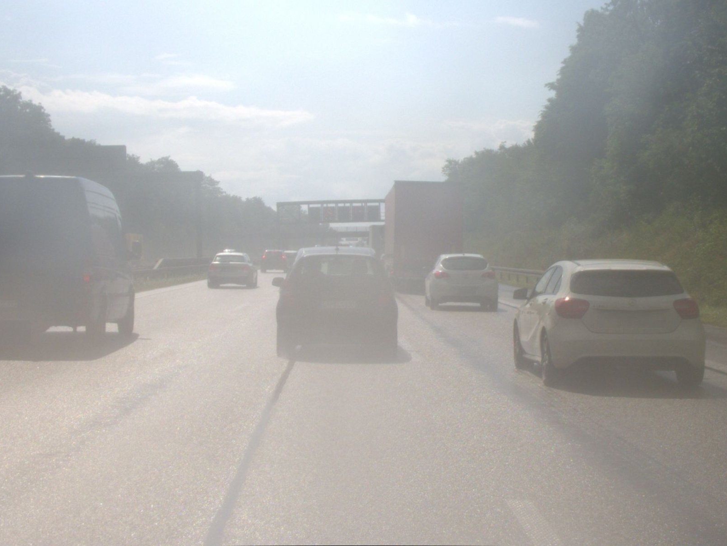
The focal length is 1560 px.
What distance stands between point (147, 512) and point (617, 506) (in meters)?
2.81

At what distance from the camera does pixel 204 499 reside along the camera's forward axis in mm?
9422

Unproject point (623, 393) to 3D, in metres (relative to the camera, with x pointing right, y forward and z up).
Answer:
(2.78, 16.69, -1.28)

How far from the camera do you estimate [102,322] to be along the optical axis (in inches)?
910

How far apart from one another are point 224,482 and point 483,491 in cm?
165

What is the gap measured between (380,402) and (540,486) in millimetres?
5497

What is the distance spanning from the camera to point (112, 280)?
24.1m

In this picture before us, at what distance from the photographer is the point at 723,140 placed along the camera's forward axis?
6231 centimetres

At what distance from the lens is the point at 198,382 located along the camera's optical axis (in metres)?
17.9

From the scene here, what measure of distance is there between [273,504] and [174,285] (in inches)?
2152

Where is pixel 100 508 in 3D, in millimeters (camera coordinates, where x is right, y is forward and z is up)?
(-1531, 9048, -1357)

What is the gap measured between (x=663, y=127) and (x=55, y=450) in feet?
221

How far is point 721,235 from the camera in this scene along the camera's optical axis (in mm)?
51105

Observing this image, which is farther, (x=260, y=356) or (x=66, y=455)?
(x=260, y=356)

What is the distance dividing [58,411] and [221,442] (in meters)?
2.80

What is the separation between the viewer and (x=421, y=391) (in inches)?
661

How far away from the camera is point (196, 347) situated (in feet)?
79.4

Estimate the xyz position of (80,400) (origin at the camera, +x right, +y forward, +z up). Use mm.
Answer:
(-2839, 15622, -1269)

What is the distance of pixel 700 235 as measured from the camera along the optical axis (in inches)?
2279

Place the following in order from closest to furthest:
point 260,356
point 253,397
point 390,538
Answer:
point 390,538, point 253,397, point 260,356

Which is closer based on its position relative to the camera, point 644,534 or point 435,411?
point 644,534

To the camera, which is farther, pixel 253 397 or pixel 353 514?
pixel 253 397

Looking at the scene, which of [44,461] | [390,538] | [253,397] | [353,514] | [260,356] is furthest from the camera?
[260,356]
